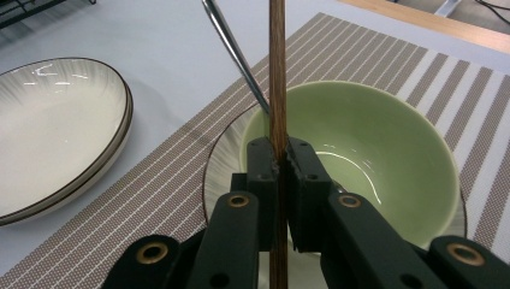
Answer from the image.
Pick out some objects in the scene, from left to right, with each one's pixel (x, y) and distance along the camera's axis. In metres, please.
white plate: [64, 122], 0.268 m
silver metal spoon: [213, 11], 0.161 m
white plate: [304, 271], 0.174 m
green bowl: [381, 149], 0.191 m
striped placemat: [467, 102], 0.262 m

